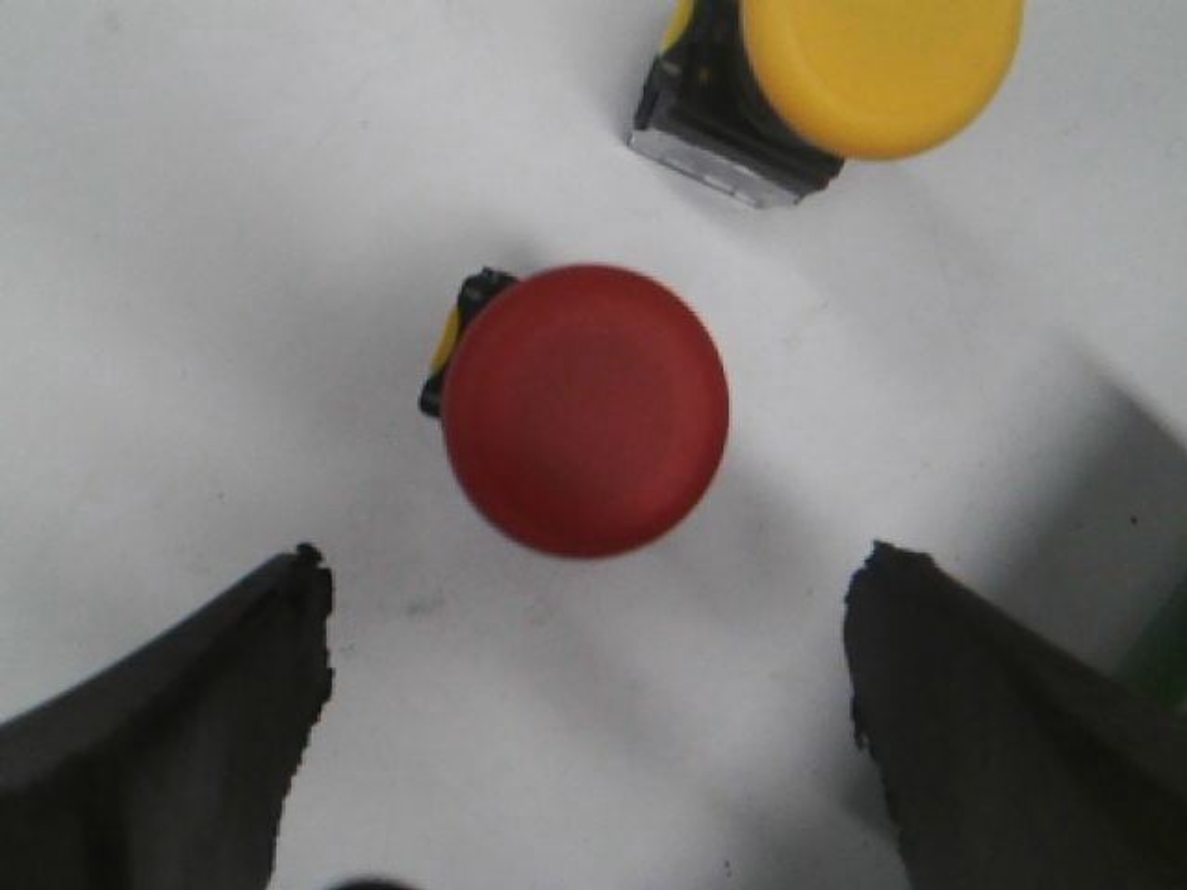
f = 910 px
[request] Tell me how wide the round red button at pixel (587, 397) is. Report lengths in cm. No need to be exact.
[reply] 4 centimetres
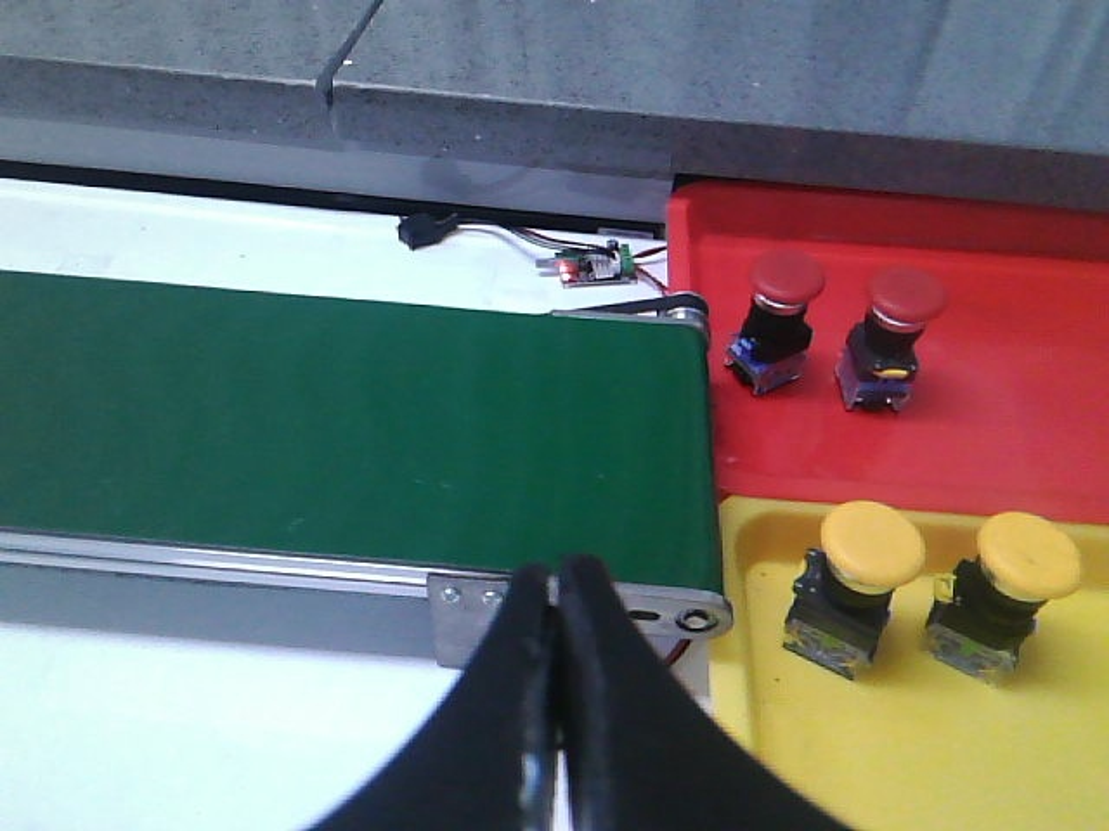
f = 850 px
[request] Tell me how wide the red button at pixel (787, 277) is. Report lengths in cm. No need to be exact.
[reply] 4 centimetres
